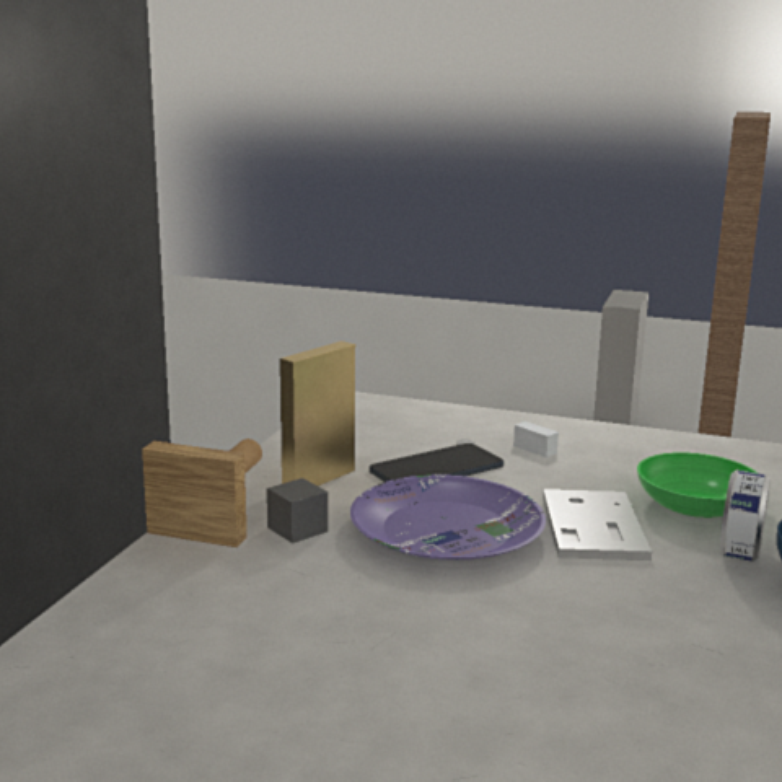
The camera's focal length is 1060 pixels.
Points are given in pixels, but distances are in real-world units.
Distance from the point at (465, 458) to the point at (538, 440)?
9.9 centimeters
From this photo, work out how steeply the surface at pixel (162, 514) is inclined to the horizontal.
90°
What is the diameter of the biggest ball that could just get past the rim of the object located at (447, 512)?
19.2 centimeters
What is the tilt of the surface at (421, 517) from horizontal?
0°
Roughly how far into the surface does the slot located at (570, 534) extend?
0.4 centimeters
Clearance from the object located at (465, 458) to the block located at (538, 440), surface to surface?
4.9 centimeters
